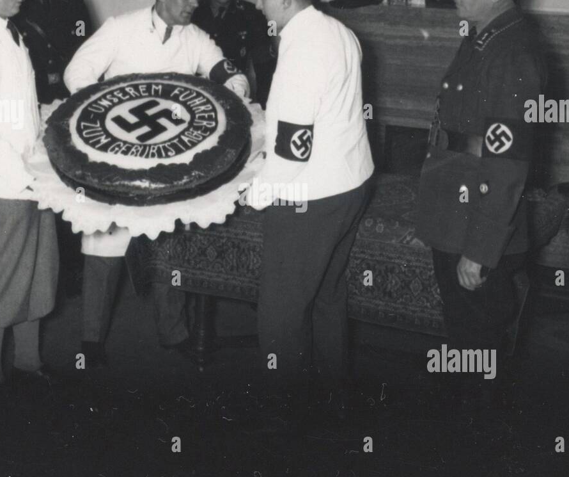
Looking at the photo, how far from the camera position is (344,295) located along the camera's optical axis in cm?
355

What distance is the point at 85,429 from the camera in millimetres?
3380

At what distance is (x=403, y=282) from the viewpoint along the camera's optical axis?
3602 millimetres

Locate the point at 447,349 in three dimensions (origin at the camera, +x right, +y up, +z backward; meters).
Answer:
(0.62, -0.42, -3.70)

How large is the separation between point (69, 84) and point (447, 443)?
1.98 meters

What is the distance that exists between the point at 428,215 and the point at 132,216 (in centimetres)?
99

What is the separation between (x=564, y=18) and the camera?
5.94 meters

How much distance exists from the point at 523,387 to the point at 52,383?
6.08 ft

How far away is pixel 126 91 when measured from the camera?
3.48 metres

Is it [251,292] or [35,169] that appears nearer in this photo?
[35,169]

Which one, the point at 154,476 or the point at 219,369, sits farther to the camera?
the point at 219,369

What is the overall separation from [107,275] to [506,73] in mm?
1776

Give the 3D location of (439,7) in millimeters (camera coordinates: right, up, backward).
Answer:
(1069, 1592, -6613)

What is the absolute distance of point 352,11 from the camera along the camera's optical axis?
21.7 ft

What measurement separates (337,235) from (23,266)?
1144 mm

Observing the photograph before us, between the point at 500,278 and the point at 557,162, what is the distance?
3.21 metres

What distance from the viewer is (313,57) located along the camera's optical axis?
307 cm

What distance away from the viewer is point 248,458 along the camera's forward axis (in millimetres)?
3204

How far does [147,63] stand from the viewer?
3846 millimetres

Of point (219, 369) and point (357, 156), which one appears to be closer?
point (357, 156)

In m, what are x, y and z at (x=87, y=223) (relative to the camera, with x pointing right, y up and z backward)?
(-0.61, 0.05, -2.95)
